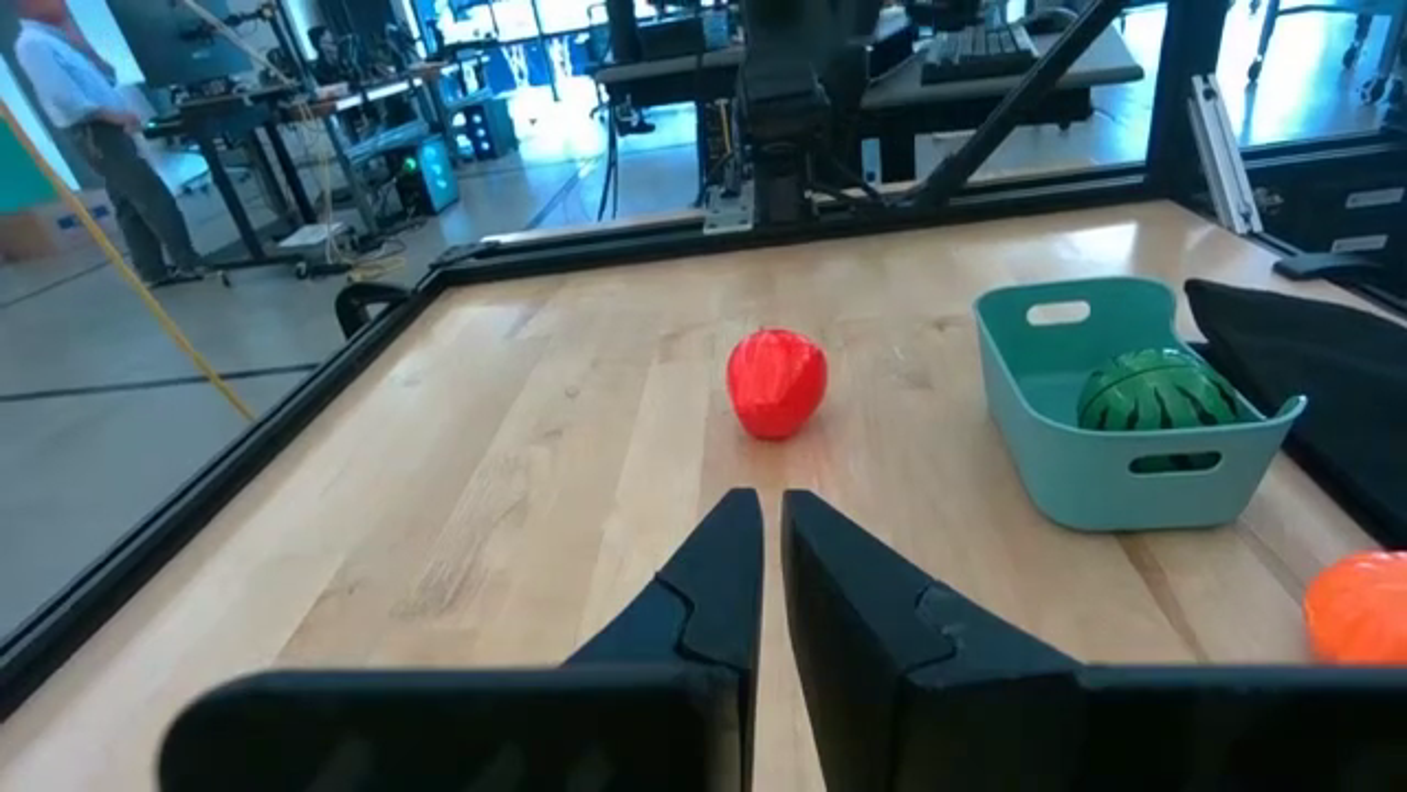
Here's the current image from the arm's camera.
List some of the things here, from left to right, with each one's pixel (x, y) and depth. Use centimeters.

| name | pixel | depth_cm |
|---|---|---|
| cardboard box | [49, 229] | 539.2 |
| black desk | [236, 117] | 386.4 |
| orange plastic object | [777, 377] | 40.1 |
| black desk | [898, 106] | 105.6 |
| teal plastic basket | [1040, 344] | 41.5 |
| green watermelon toy | [1157, 388] | 30.3 |
| black cloth | [1348, 364] | 36.1 |

